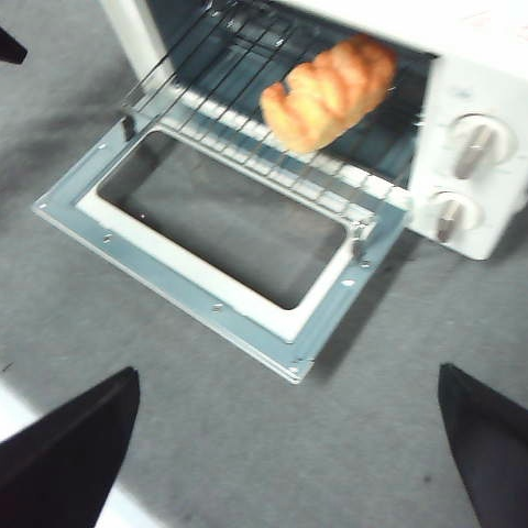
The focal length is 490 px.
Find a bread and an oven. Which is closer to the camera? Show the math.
Bread: at (334, 88), depth ≈ 35.0 cm
Oven: at (263, 237), depth ≈ 45.7 cm
Depths: 35.0 < 45.7
Closer to the camera: bread
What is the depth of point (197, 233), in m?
0.466
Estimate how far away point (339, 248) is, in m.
0.442
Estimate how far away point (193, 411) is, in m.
0.388
